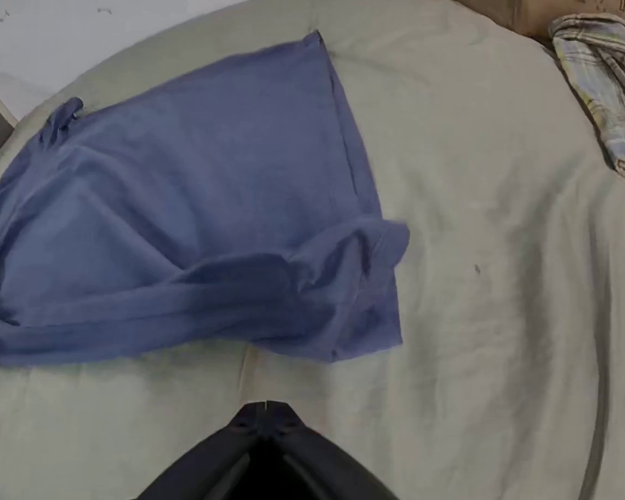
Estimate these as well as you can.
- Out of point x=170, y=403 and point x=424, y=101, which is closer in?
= point x=170, y=403
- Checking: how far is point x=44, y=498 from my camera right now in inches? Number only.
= 5.0
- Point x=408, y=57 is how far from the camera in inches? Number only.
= 13.6
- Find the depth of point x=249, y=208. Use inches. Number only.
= 9.2
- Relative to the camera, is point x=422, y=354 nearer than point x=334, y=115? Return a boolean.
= true
